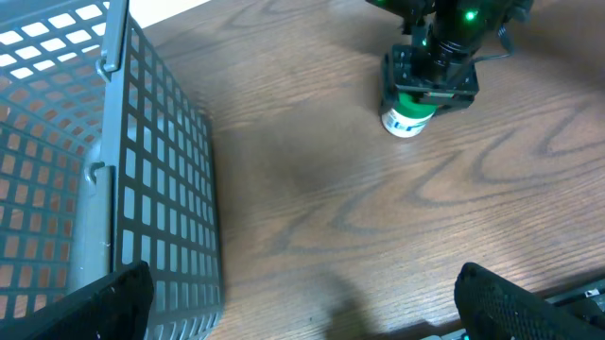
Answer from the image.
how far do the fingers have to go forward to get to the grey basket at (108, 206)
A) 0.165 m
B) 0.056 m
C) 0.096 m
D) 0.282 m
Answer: C)
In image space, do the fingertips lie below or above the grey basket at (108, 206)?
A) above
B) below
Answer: B)
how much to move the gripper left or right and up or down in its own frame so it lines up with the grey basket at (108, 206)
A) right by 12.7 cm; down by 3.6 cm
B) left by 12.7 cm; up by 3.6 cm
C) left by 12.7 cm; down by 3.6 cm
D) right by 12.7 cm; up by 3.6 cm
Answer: C)
